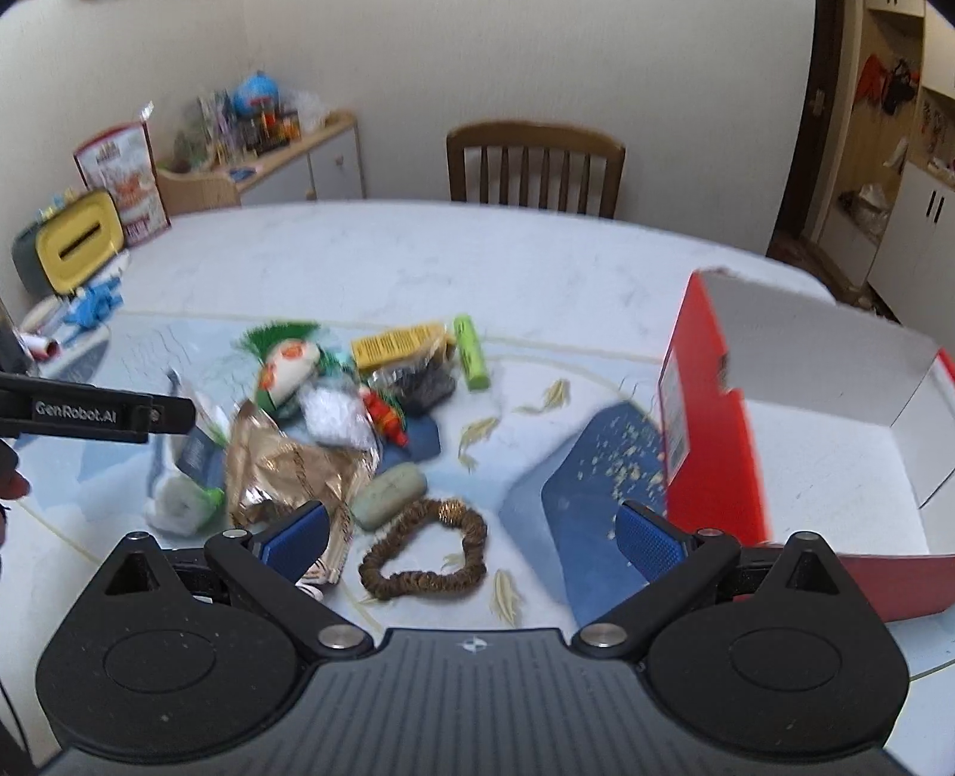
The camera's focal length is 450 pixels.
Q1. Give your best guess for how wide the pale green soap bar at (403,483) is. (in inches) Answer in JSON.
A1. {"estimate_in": 1.1}

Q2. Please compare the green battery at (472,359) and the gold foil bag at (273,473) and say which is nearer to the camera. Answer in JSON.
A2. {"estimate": "gold foil bag"}

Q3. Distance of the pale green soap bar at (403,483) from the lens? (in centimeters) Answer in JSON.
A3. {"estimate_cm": 27.1}

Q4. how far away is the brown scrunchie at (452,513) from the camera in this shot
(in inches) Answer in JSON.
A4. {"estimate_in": 10.4}

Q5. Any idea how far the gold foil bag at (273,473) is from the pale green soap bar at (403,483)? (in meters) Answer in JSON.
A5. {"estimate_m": 0.080}

